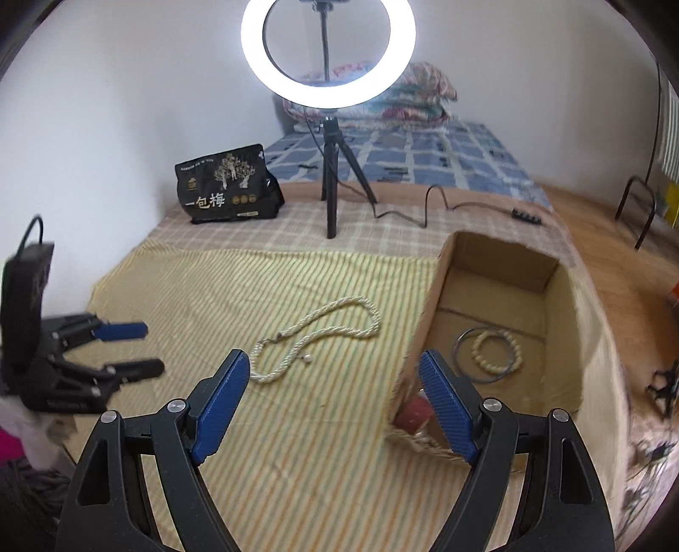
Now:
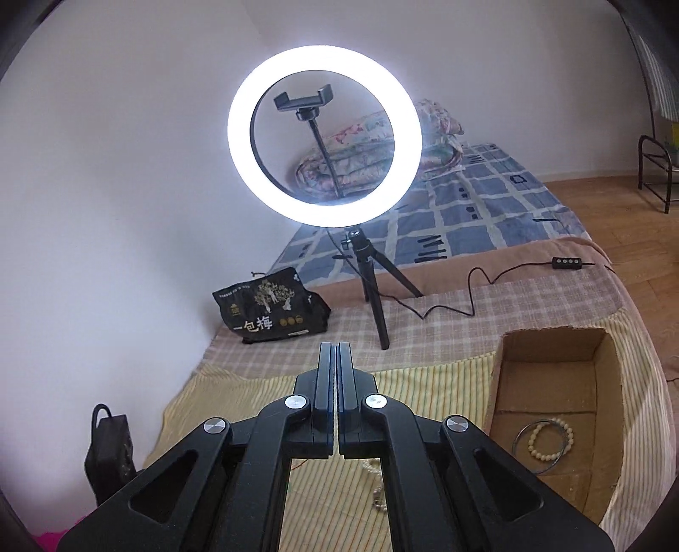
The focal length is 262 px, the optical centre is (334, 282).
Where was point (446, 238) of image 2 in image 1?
[413, 172]
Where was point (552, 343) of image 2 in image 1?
[503, 257]
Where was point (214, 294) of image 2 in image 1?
[177, 167]
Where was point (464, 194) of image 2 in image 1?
[440, 148]
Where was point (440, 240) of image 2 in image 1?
[406, 172]
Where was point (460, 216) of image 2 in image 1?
[431, 161]
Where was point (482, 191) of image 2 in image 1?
[458, 151]
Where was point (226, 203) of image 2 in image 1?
[211, 98]
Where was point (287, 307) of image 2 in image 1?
[243, 185]
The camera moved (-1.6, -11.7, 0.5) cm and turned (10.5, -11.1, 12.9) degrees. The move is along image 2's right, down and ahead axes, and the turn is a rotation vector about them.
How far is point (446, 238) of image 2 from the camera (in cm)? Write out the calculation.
In image 1: (413, 172)
Lens distortion: too large to triangulate
Depth ≈ 62.5 cm
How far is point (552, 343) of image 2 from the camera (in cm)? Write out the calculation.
In image 1: (503, 257)
Lens distortion: too large to triangulate
Depth ≈ 24.4 cm
